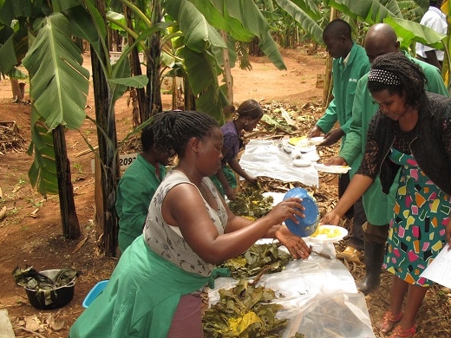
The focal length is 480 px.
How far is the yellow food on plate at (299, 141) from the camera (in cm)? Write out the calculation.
Edges: (288, 142), (308, 141)
Actual size: about 25.4 cm
Size in the image = sqrt((308 - 288)^2 + (142 - 141)^2) = 20 px
Depth = focal length * actual size / size in the image = 480 * 25.4 / 20 = 609.6 cm
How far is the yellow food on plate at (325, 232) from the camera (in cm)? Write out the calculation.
Edges: (313, 233), (340, 232)
Actual size: about 19.6 cm
Size in the image = sqrt((340 - 313)^2 + (233 - 232)^2) = 27 px
Depth = focal length * actual size / size in the image = 480 * 19.6 / 27 = 348.4 cm
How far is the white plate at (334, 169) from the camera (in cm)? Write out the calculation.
Edges: (313, 166), (350, 170)
Actual size: about 30.3 cm
Size in the image = sqrt((350 - 313)^2 + (170 - 166)^2) = 37 px
Depth = focal length * actual size / size in the image = 480 * 30.3 / 37 = 393.1 cm
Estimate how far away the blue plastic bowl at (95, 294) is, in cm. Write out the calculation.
Edges: (108, 279), (83, 307)
Actual size: about 26.7 cm
Size in the image = sqrt((108 - 83)^2 + (307 - 279)^2) = 38 px
Depth = focal length * actual size / size in the image = 480 * 26.7 / 38 = 337.3 cm
